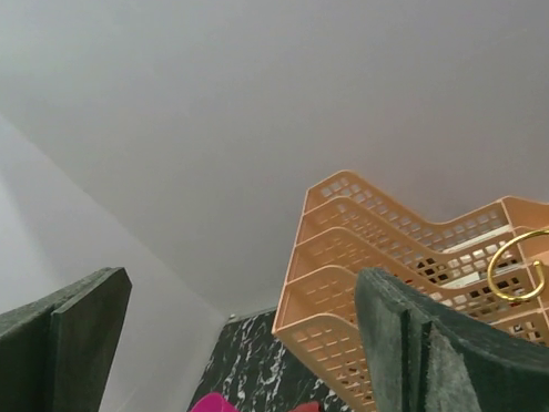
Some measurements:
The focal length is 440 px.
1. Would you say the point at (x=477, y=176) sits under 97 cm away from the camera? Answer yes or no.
Yes
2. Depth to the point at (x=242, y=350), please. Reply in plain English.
Its depth is about 102.9 cm.
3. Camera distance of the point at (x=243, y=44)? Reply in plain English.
I'd say 73.4 cm.
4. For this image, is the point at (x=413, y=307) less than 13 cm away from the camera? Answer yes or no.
Yes
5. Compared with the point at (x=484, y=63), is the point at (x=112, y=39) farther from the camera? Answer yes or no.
Yes
